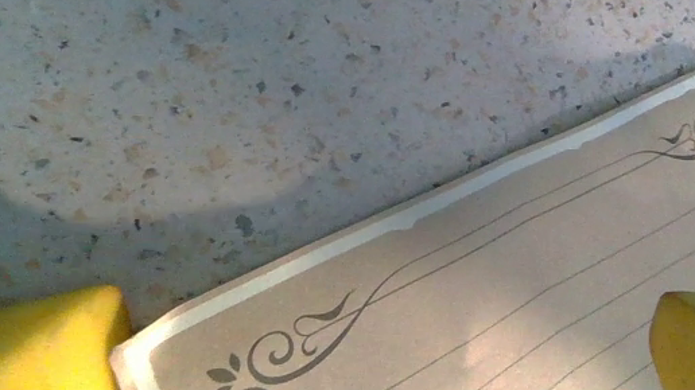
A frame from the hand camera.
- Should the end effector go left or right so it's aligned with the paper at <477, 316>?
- right
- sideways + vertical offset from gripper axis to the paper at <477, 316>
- right: 2.2 cm, down: 2.5 cm
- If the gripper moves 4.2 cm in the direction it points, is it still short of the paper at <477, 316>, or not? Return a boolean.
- false
